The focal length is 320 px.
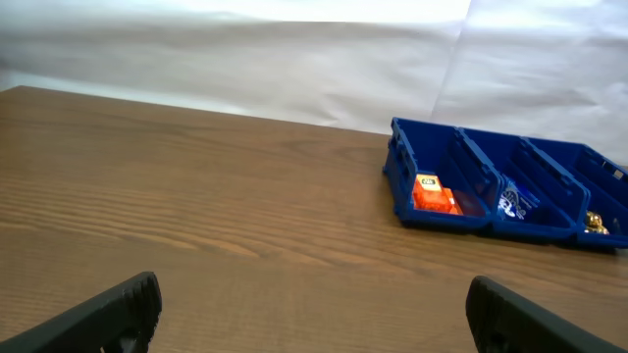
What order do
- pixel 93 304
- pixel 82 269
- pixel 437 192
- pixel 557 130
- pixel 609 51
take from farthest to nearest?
pixel 557 130, pixel 609 51, pixel 437 192, pixel 82 269, pixel 93 304

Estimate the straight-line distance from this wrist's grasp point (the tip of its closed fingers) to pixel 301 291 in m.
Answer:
0.21

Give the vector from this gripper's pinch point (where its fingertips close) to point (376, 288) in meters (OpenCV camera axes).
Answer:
(0.066, 0.071, 0.209)

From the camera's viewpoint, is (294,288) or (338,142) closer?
(294,288)

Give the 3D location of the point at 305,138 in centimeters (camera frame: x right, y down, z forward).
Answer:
(-0.2, -6.9, 56.6)

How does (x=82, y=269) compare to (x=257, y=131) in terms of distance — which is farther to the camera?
(x=257, y=131)

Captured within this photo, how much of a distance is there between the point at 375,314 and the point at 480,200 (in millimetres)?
192

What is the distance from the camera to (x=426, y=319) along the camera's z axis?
282mm

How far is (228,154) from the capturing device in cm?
48.6

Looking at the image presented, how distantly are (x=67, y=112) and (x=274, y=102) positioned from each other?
0.36 metres

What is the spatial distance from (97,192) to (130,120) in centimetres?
21.6

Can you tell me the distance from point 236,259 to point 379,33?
41.4 cm

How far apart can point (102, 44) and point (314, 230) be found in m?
0.52

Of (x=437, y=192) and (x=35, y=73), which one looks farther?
(x=35, y=73)

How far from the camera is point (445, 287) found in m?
0.32

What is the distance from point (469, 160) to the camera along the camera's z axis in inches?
15.92

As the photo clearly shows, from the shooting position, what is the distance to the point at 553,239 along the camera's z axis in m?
0.38

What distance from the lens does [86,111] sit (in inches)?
21.75

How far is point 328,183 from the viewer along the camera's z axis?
45.1 cm

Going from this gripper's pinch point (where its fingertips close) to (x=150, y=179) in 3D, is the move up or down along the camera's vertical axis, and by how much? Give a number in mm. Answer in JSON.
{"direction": "up", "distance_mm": 32}

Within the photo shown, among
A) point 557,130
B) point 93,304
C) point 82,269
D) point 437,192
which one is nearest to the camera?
point 93,304

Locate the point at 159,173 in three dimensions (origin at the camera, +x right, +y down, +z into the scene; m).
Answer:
(-0.197, -0.006, 0.424)

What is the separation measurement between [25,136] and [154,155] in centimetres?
19.2

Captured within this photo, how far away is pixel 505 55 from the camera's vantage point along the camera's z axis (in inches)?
20.31

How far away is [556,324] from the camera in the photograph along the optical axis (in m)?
0.07

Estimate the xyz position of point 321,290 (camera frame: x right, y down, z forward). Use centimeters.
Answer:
(1.3, 10.6, 29.6)

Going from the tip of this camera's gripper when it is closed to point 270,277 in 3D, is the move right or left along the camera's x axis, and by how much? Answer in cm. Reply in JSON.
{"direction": "left", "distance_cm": 3.5}
